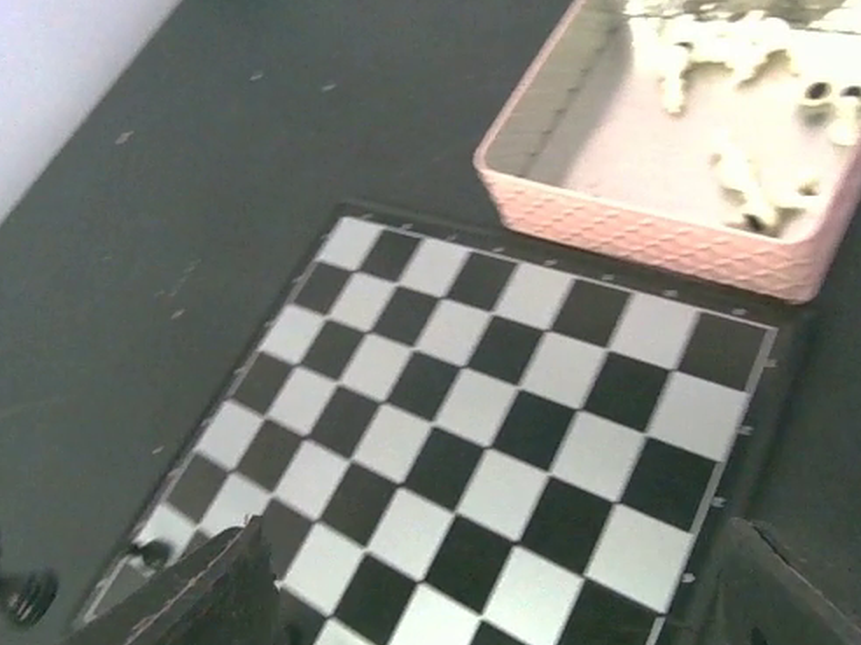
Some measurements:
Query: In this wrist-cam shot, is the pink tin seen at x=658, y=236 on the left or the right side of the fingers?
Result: right
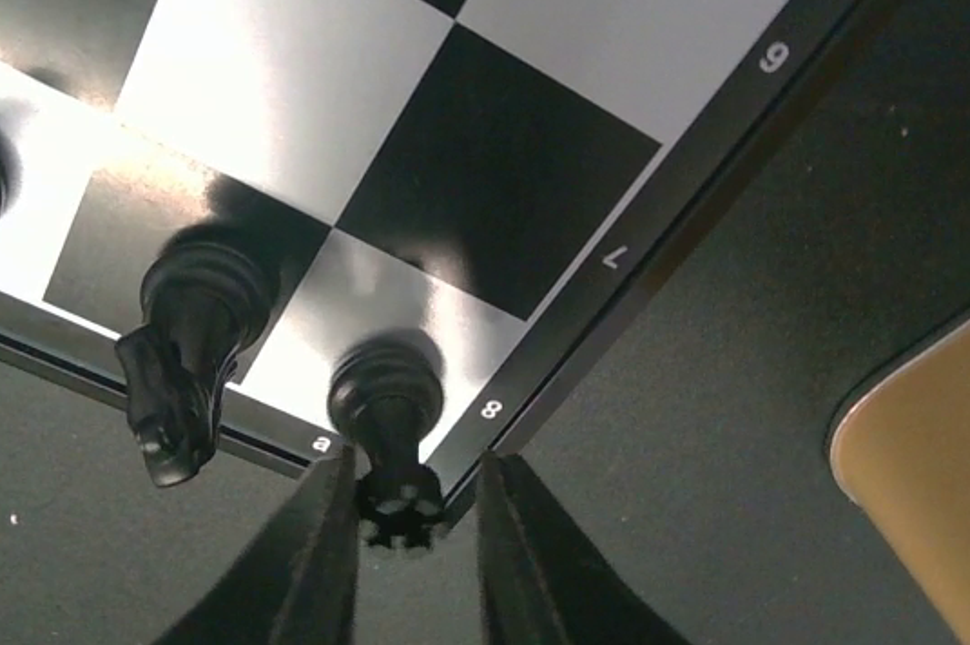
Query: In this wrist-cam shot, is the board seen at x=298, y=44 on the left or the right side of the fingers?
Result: left
